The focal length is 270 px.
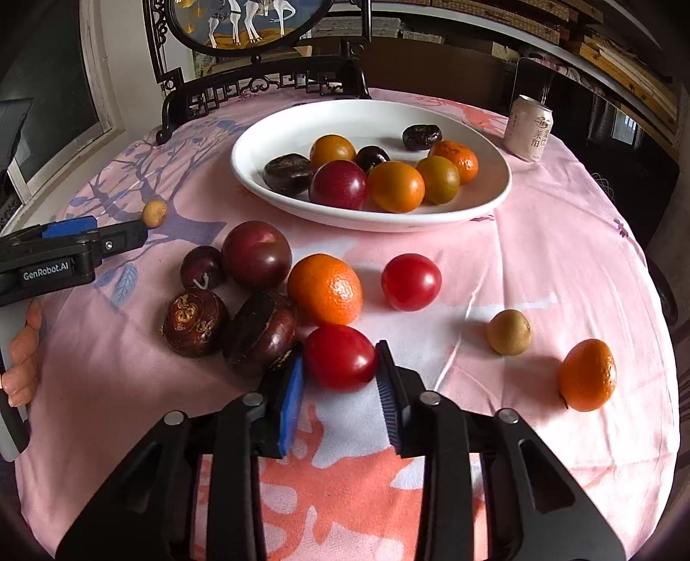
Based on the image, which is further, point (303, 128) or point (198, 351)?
point (303, 128)

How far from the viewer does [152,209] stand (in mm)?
180

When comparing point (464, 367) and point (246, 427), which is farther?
point (464, 367)

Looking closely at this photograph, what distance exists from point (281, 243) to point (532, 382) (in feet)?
0.52

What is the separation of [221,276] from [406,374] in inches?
4.56

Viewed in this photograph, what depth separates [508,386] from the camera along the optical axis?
11.2cm

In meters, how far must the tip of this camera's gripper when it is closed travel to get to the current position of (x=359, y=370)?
0.03

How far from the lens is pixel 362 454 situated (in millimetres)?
98

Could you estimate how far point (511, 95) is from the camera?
2.118 feet

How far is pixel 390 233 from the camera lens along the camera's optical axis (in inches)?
7.02

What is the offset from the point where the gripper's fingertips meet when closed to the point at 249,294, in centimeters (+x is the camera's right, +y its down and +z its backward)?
(-5.5, -2.9, -2.1)

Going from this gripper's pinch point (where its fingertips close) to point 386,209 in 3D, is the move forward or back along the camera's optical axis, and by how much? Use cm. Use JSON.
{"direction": "forward", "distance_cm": 4.6}

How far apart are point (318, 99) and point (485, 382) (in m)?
0.50

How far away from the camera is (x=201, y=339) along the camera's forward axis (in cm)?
11.8

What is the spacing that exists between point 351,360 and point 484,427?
5.7 centimetres

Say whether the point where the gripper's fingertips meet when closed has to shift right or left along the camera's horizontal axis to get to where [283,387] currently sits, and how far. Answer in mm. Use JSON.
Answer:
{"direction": "left", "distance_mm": 21}

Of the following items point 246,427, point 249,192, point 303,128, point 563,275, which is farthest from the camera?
point 303,128

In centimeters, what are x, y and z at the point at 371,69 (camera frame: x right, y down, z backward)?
(12.5, -88.0, -83.6)

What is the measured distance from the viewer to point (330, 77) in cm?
37.5

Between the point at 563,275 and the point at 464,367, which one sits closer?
the point at 464,367

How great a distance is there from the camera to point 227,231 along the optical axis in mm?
182

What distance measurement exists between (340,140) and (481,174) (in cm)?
13.2

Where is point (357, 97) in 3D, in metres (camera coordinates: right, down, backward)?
(0.028, -0.336, -0.400)

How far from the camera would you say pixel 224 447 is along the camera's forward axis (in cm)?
5.4

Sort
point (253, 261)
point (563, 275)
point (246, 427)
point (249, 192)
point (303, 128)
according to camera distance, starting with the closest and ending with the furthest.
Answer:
point (246, 427), point (253, 261), point (563, 275), point (249, 192), point (303, 128)

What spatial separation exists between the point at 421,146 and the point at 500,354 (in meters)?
0.21

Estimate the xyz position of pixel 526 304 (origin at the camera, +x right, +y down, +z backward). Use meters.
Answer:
(0.119, 0.014, -0.141)
